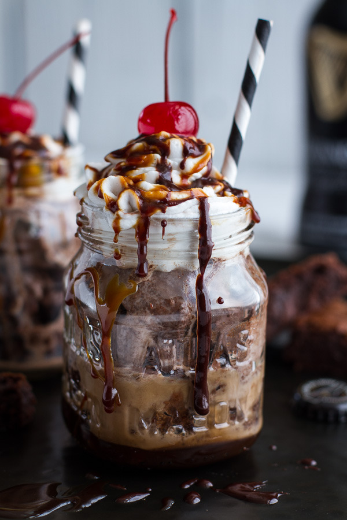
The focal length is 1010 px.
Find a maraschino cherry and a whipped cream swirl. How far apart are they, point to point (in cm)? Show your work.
Maraschino cherry: at (168, 108), depth ≈ 40.5 cm
Whipped cream swirl: at (159, 181), depth ≈ 38.9 cm
Offset in the image plane ≈ 3.1 cm
Depth offset = 40.5 − 38.9 = 1.6 cm
Total distance = √(offset in the image plane² + depth offset²) = √(3.1² + 1.6²) = 3.5 cm
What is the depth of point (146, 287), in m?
0.383
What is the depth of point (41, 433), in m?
0.440
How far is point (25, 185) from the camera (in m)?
0.478
